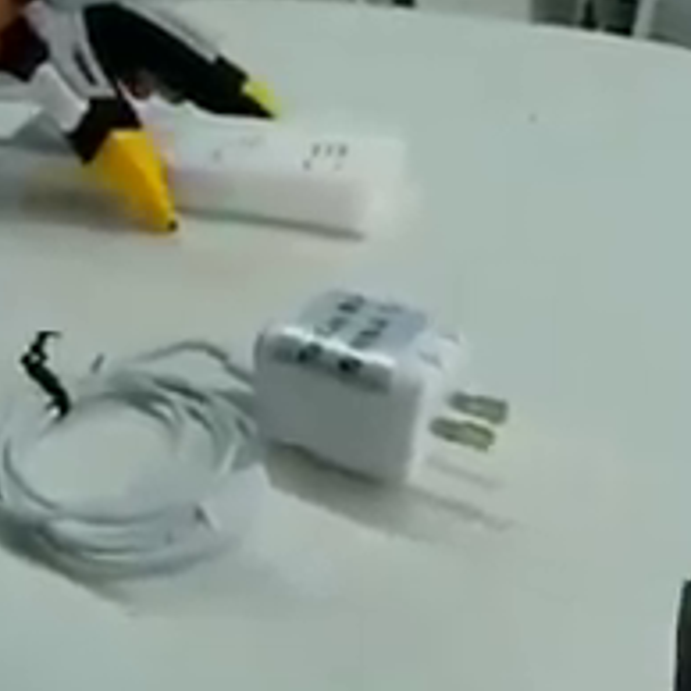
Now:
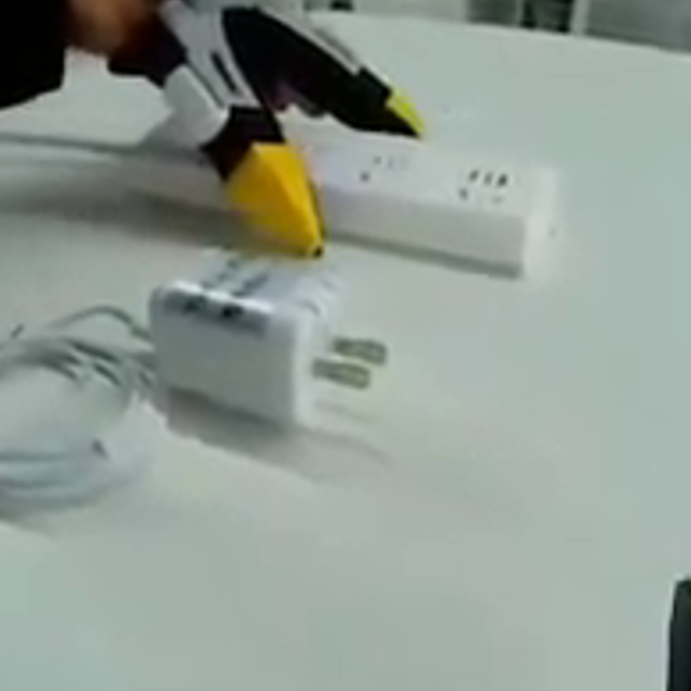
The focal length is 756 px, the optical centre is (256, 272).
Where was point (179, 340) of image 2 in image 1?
[288, 390]
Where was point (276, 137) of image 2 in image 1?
moved
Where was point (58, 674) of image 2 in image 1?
out of view
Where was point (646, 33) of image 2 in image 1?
out of view
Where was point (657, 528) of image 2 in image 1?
out of view
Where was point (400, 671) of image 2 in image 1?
out of view
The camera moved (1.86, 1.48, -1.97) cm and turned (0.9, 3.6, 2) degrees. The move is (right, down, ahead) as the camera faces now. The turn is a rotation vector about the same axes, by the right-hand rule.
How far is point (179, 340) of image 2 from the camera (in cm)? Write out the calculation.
Match in image 1: (288, 390)
Lens distortion: small
Corrected for the turn = (288, 390) rotated by (-0.9, -3.6, -2) degrees = (245, 402)
Parallax in x = 245 − 179 = 66 px
Pixels from centre = 245 − 256 = -11 px
Depth = (focal length × move right − pixels from centre × move ahead) / parallax = (756 × 1.86 − (-11) × (-1.97)) / 66 = (1406.16 − 21.67) / 66 = 1384.49 / 66 = 21.0 cm
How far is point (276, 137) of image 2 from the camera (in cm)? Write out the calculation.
Match in image 1: it moved, so can't triangulate
Depth by eye ≈ 33.9 cm
